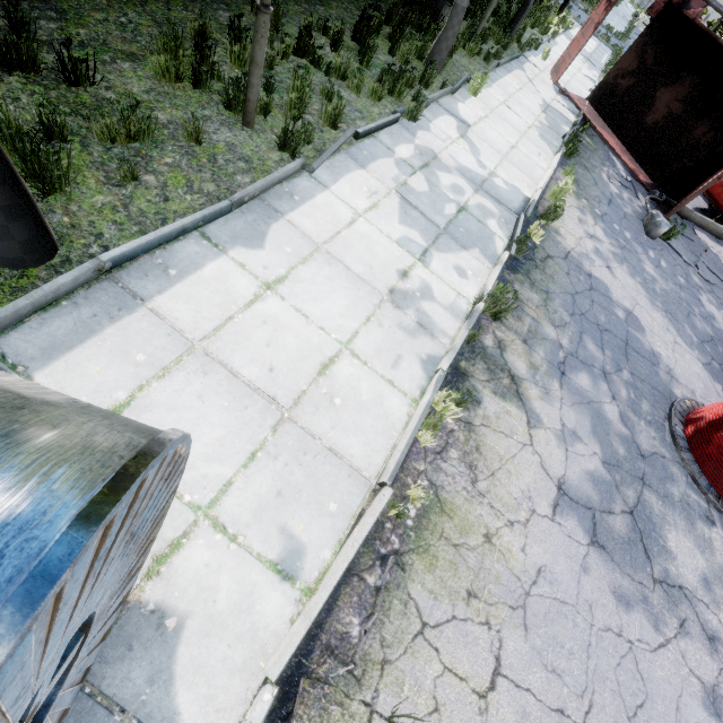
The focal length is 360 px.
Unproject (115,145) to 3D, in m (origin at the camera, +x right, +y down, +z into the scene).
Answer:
(-2.66, -2.35, 3.92)

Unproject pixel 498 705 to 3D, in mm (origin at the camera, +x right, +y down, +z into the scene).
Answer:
(1055, 2643, 2777)

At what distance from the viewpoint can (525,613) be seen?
321 centimetres

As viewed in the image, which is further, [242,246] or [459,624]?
[242,246]

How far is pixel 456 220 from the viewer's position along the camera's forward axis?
5980mm

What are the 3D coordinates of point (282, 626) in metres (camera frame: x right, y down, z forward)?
(-0.54, 1.82, 2.49)

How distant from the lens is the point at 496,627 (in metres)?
3.05

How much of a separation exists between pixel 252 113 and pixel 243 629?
566 cm

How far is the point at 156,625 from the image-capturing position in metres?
2.24

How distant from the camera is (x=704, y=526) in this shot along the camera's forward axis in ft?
15.5

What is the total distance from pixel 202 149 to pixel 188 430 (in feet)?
11.7

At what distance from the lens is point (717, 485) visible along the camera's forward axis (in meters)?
5.08

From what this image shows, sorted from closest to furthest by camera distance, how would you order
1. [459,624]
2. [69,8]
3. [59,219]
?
[459,624] < [59,219] < [69,8]

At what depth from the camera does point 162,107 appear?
4.49 meters

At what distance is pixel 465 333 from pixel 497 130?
705 cm

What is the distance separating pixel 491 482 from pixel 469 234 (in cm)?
402

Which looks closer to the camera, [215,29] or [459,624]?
[459,624]

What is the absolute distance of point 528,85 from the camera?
1189cm

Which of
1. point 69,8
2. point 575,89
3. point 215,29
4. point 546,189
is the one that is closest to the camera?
point 69,8

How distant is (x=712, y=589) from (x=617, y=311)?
440cm

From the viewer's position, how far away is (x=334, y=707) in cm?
238

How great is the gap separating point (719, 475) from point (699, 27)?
13891 millimetres
